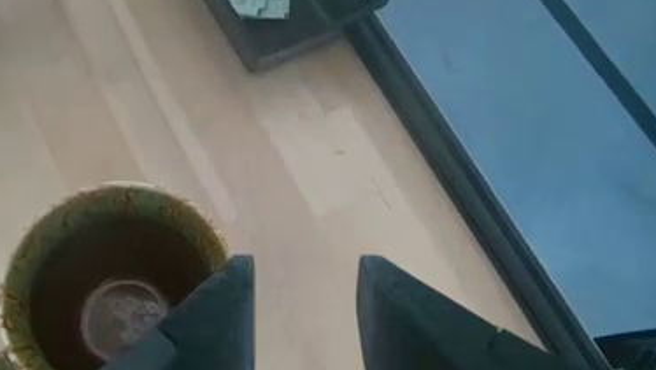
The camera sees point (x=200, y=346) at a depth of 7 cm.
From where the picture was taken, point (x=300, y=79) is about 43 cm away.
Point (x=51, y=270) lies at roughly 26 cm from the camera.
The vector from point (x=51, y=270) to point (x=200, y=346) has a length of 23 cm.
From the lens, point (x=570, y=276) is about 149 cm away.
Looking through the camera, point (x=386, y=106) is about 45 cm away.
